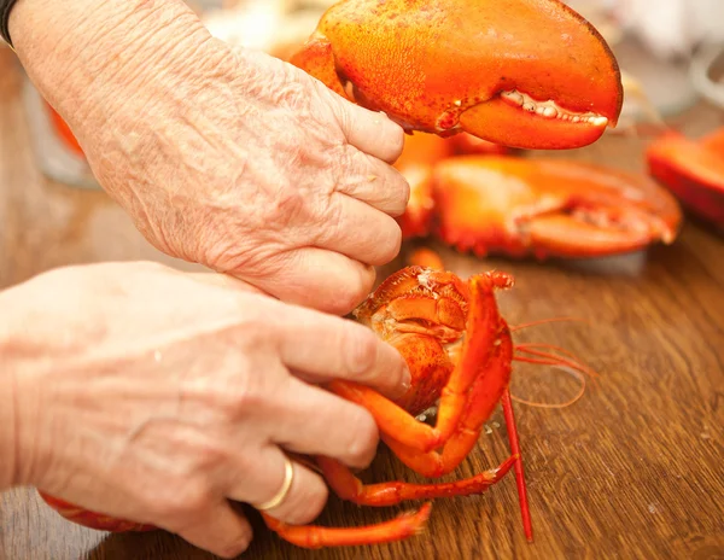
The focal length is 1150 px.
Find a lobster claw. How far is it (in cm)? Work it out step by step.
Location: (549, 206)
Endpoints: (433, 197), (679, 216)
Size in the image = √((679 - 433)² + (216 - 197)²) = 247 px
Actual size ≈ 10.5 cm
Distance from the camera = focal length · actual size / size in the image = 1150 · 10.5 / 247 = 48.9 cm
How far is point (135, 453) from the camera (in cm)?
30.6
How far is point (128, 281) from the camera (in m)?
0.320
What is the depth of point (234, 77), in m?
0.354
